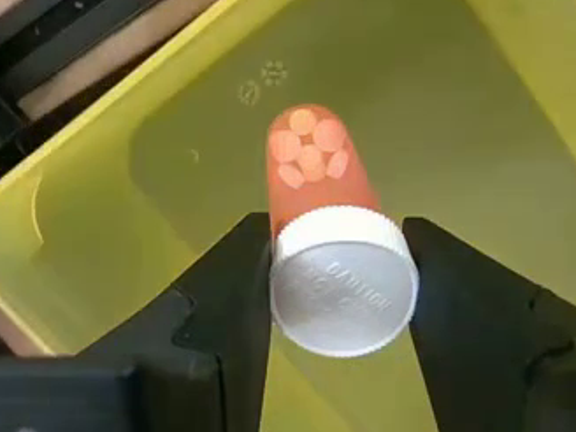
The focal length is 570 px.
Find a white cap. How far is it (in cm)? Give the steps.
Location: (343, 267)
Edge pixels: (344, 206), (344, 357)
Size in pixels = 357 - 206 = 151 px
Physical size: about 2.4 cm
Distance = focal length * physical size / size in pixels = 570 * 2.4 / 151 = 9.1 cm
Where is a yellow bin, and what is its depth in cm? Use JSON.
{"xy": [417, 20], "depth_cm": 16.7}
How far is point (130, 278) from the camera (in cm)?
16.4
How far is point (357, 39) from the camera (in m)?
0.171
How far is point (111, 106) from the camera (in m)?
0.115
